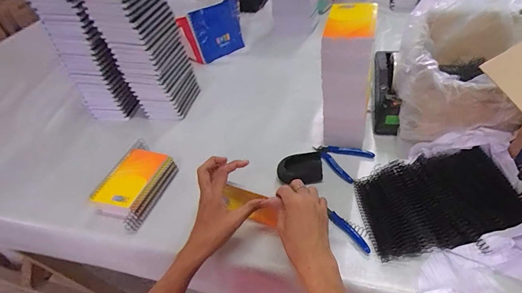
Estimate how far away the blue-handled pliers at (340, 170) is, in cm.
64.0
